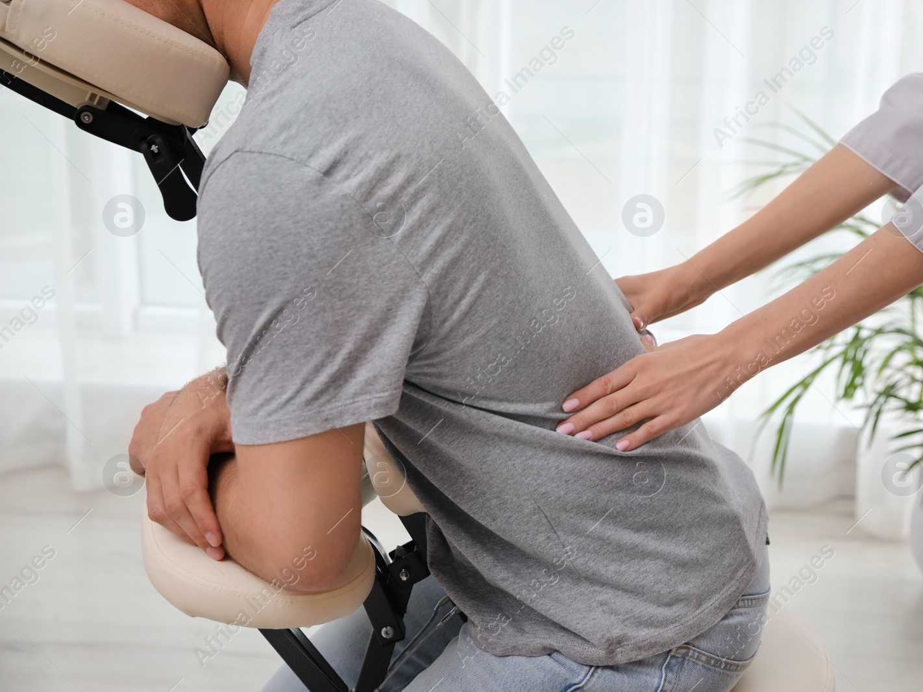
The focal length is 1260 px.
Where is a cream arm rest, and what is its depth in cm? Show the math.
Location: (244, 586)
Opposite edges: (145, 565), (363, 596)
Size in the image = √((363 − 145)² + (596 − 565)²) = 220 px
Actual size ≈ 19.5 cm
Depth = focal length × actual size ÷ size in the image = 1260 × 19.5 ÷ 220 = 111.7 cm
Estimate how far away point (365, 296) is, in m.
1.003
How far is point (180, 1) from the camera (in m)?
1.157
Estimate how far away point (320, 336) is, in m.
0.995
